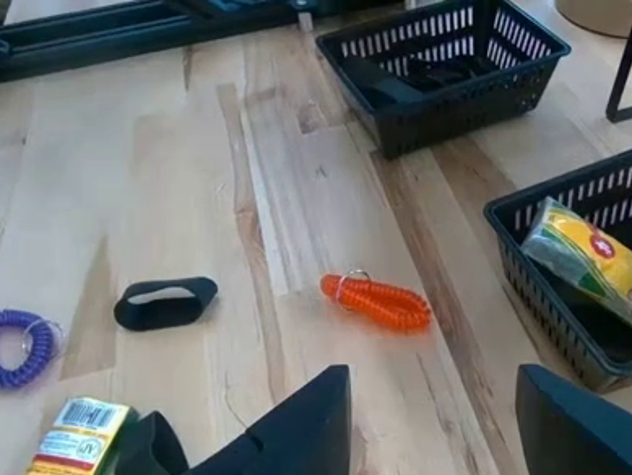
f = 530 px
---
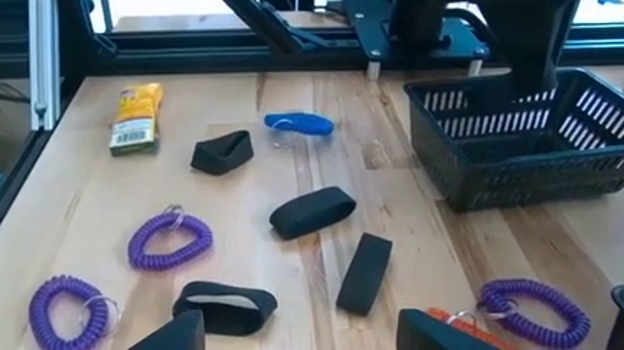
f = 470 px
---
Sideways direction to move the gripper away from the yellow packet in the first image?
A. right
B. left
A
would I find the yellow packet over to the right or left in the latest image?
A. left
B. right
A
